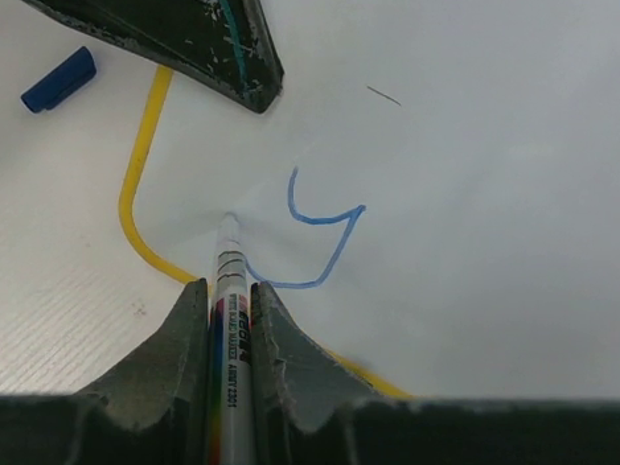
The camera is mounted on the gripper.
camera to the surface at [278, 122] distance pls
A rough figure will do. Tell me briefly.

Roughly 20 cm from the viewpoint.

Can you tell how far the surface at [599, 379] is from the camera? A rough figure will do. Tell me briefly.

Roughly 21 cm from the viewpoint.

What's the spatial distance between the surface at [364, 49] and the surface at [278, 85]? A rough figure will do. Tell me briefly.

That's roughly 3 cm.

